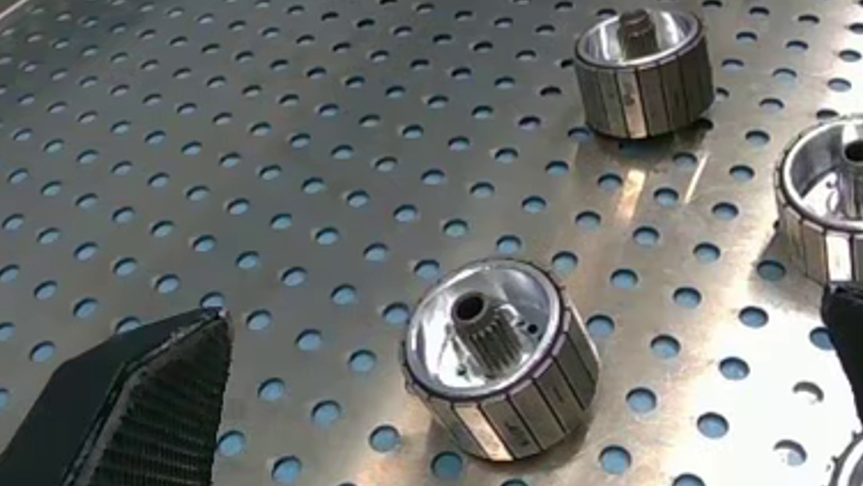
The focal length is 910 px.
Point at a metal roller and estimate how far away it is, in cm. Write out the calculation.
Location: (498, 351)
Edge pixels: (440, 285), (566, 434)
Size in the image = √((566 − 440)² + (434 − 285)²) = 195 px
True size ≈ 4.4 cm
Depth = focal length × true size ÷ size in the image = 910 × 4.4 ÷ 195 = 20.5 cm
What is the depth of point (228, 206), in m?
0.292
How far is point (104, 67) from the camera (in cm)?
36.3
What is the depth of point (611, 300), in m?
0.239
